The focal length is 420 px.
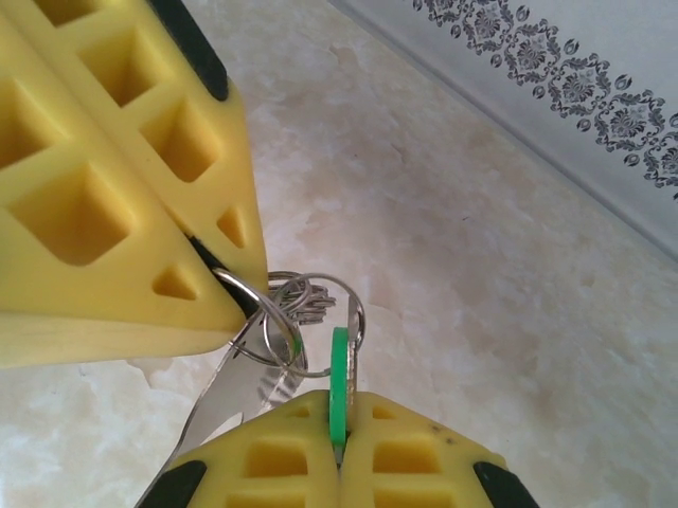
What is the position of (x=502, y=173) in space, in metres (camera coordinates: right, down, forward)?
(0.178, -0.093, 0.451)

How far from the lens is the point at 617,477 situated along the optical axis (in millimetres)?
327

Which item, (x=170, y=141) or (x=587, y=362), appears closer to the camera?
(x=170, y=141)

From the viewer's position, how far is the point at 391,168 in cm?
43.2

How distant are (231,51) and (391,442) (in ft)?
1.66

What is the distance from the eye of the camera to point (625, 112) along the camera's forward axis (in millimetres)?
406

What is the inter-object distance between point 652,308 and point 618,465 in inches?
6.24

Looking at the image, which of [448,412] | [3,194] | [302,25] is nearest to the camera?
[3,194]

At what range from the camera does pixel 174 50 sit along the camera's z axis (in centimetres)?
6.3

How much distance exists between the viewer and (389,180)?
1.394ft

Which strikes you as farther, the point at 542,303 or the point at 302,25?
the point at 302,25

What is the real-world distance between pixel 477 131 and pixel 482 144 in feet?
0.06

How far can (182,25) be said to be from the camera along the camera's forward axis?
65mm

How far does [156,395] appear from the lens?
30.7cm

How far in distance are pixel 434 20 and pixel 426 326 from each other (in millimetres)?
368

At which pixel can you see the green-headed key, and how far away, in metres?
(339, 370), 0.069 metres

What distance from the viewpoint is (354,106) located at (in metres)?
0.46

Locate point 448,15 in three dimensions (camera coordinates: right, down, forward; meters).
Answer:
(0.126, -0.280, 0.475)
